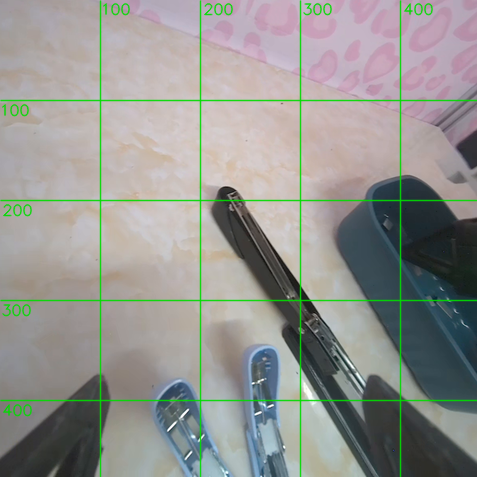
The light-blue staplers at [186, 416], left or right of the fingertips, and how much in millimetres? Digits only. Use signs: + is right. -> -29
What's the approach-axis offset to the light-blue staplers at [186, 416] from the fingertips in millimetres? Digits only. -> 44
